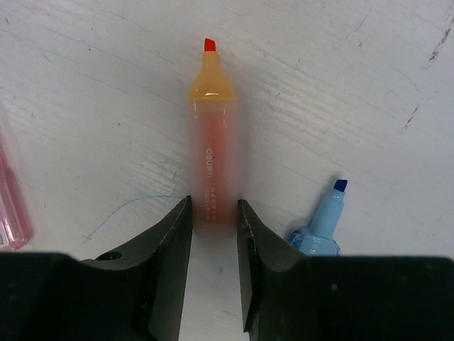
Q: Does a 10 millimeters opening suffice to grasp the orange marker seen at column 211, row 142 across its width?
A: no
Q: What's the distance between the pink marker seen at column 10, row 214 and the orange marker seen at column 211, row 142? Use millimeters.
A: 112
Q: Give me the depth of the blue marker seen at column 323, row 224. Use millimeters.
A: 143
